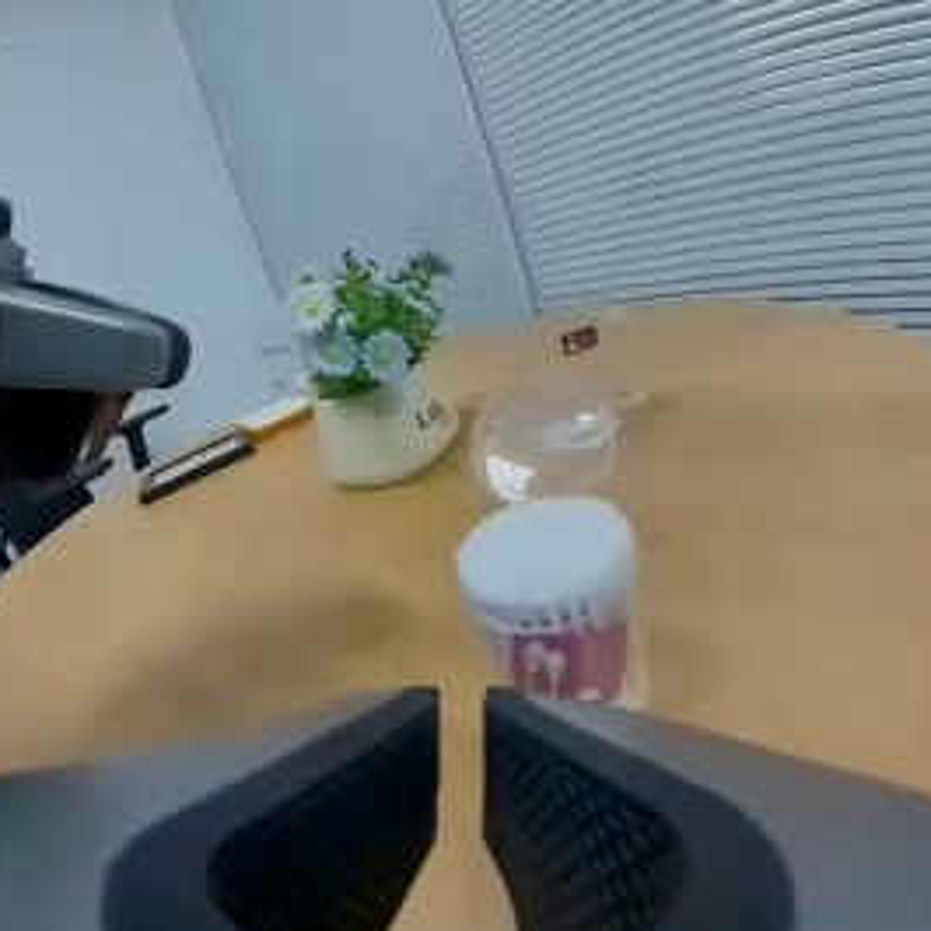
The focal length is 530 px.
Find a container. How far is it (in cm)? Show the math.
Pixel: (551, 593)
Edges: (467, 600), (635, 600)
Span in the image = 635 - 467 = 168 px
Physical span ≈ 5.0 cm
Distance from the camera = focal length × physical span / span in the image = 530 × 5.0 / 168 = 15.8 cm
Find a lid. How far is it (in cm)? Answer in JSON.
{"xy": [551, 449], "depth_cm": 39.7}
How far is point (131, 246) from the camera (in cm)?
158.6
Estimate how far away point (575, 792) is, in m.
0.076
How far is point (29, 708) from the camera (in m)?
0.258
